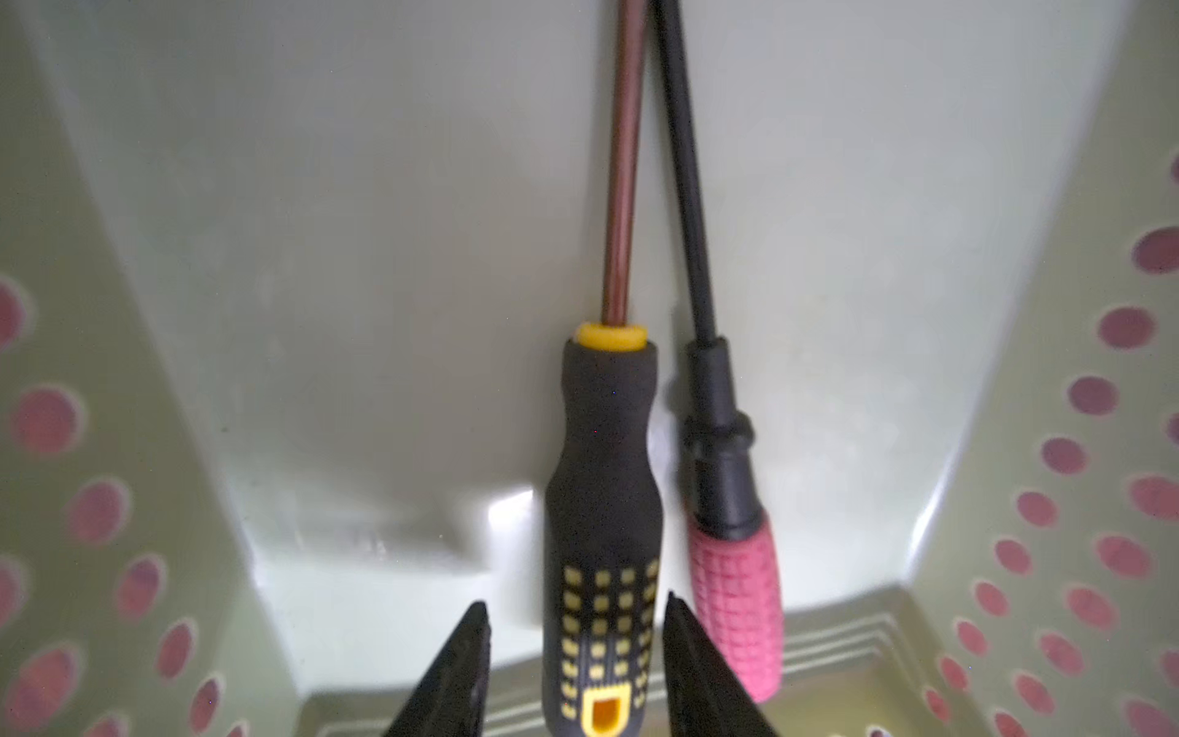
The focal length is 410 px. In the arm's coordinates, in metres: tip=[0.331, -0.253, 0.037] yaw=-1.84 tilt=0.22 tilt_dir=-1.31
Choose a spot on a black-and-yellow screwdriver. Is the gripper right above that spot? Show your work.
Black-and-yellow screwdriver: at (599, 510)
Going straight down, the gripper lands at: (583, 608)
Gap right in the picture ≈ 0.003 m
Gap up in the picture ≈ 0.027 m
Picture right, in the arm's axes = (cos(yaw), sin(yaw)) = (cos(-1.84), sin(-1.84)) = (-0.266, -0.964)
Picture up, in the arm's axes = (-sin(yaw), cos(yaw)) = (0.964, -0.266)
Move = gap right · picture right + gap up · picture up = 0.003 · (-0.266, -0.964) + 0.027 · (0.964, -0.266) = (0.025, -0.010) m
Goal = tip + move = (0.331, -0.253) + (0.025, -0.010) = (0.356, -0.263) m
Distance to move = √(0.025² + (-0.010)²) = 0.027 m
Lined up (within 0.02 m)? 0.027 ≥ 0.02, so no
